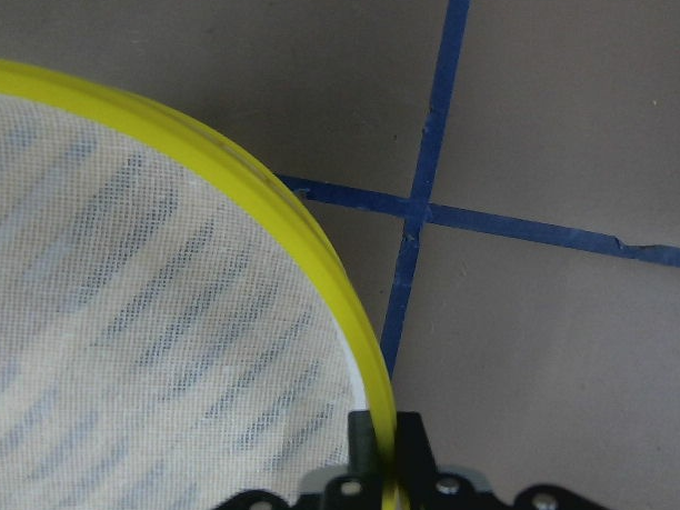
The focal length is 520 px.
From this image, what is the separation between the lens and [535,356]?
0.896ft

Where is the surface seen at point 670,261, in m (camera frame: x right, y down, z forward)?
(0.169, 0.003, 0.261)

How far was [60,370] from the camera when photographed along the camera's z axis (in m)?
0.157

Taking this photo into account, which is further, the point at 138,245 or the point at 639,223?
the point at 639,223

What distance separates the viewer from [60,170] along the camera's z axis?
0.468ft

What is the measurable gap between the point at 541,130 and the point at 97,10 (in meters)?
0.220

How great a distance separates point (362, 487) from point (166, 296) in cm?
8.1

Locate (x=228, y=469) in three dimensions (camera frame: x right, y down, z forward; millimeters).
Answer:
(-36, 70, 168)

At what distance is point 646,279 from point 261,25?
0.230 meters

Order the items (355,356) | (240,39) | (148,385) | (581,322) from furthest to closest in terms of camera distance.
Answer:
(581,322) > (240,39) > (148,385) > (355,356)

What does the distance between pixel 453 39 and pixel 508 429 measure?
205 millimetres

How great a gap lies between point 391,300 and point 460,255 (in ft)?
0.139

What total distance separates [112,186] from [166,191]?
15 millimetres

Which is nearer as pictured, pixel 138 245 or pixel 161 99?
pixel 138 245

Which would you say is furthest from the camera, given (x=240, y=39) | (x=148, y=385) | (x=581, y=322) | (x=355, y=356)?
(x=581, y=322)

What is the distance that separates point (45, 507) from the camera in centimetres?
16.5

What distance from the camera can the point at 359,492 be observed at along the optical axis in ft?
0.364

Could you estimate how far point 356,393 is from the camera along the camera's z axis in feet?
0.517

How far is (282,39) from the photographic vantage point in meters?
0.246

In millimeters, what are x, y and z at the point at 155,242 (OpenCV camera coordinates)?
(-54, -4, 151)

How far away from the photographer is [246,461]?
6.60 inches

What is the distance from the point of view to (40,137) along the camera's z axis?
138 mm

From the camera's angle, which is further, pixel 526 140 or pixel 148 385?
pixel 526 140
